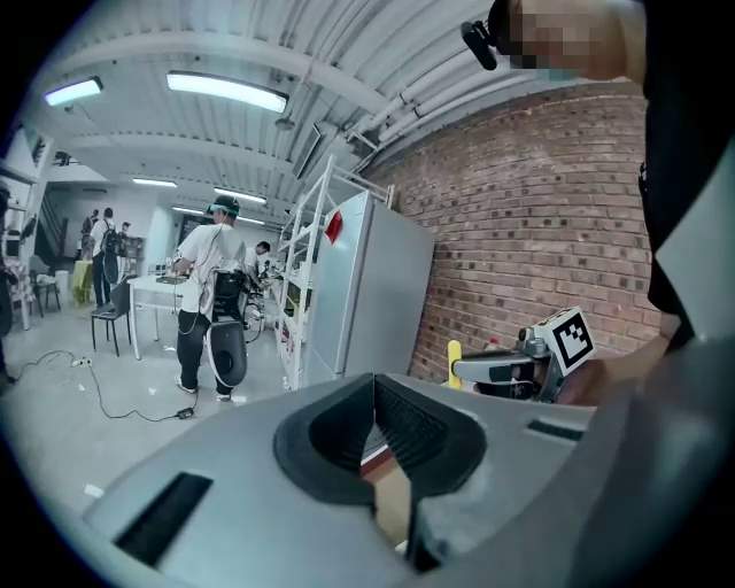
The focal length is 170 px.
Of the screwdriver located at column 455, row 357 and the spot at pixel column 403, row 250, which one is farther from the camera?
The spot at pixel column 403, row 250
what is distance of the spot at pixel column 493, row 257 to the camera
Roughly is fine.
79 cm
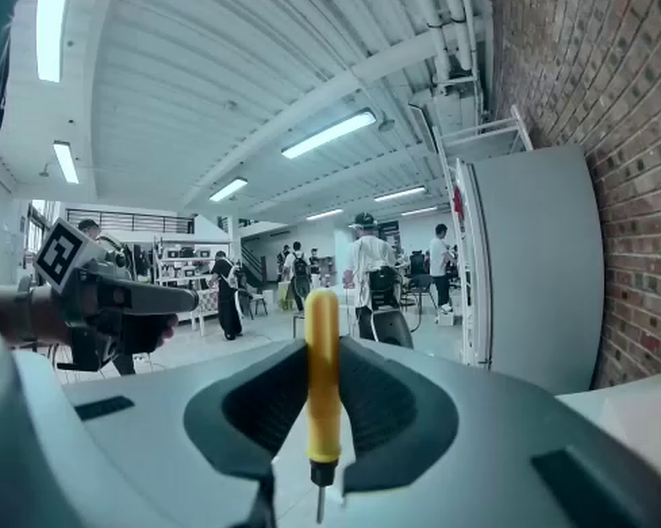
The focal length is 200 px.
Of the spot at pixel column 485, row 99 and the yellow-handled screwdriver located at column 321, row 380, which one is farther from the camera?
The spot at pixel column 485, row 99
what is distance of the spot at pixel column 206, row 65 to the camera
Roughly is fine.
110 cm
